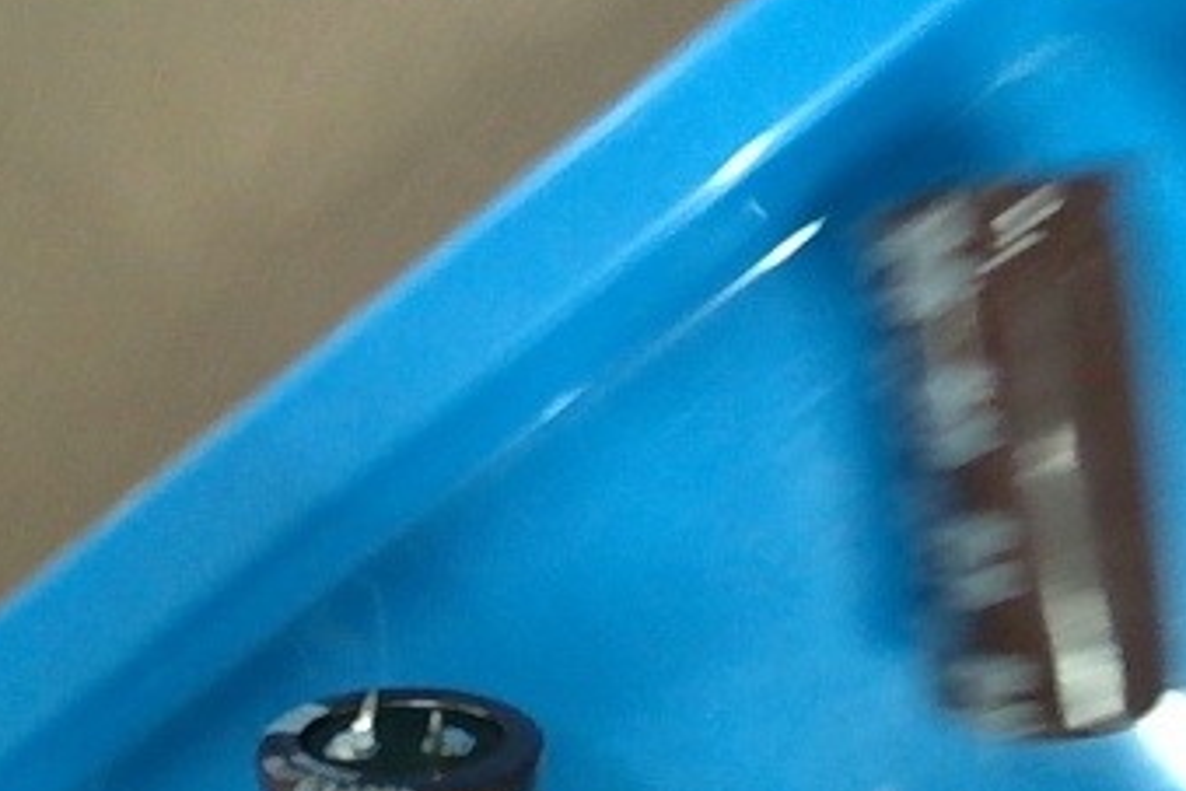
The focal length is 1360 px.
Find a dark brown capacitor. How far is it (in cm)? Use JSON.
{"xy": [995, 278], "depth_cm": 13.9}
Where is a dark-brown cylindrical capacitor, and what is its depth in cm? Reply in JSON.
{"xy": [397, 789], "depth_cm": 12.5}
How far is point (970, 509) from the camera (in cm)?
14.6
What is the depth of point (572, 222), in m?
0.137
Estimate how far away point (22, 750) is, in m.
0.156
